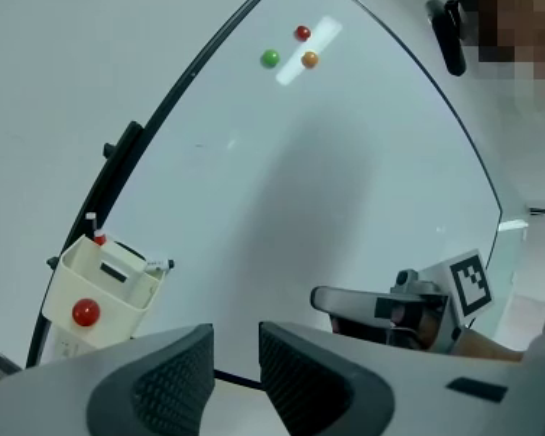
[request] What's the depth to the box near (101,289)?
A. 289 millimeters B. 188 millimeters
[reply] B
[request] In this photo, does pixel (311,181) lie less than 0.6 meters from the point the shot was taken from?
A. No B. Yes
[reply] B
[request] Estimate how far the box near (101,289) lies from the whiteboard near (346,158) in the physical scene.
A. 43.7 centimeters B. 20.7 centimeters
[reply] A
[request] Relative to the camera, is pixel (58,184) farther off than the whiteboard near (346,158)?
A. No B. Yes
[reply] A
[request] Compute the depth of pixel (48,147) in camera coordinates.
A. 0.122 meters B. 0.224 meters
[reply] B
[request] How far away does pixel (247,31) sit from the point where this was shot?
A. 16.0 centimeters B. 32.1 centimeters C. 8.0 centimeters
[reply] B
